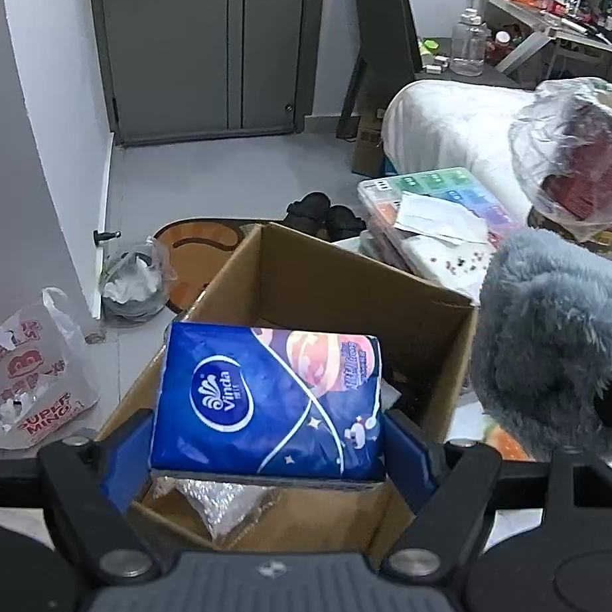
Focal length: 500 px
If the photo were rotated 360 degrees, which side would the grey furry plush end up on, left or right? Right.
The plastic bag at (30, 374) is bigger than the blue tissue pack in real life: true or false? True.
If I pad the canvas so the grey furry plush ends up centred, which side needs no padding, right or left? Left.
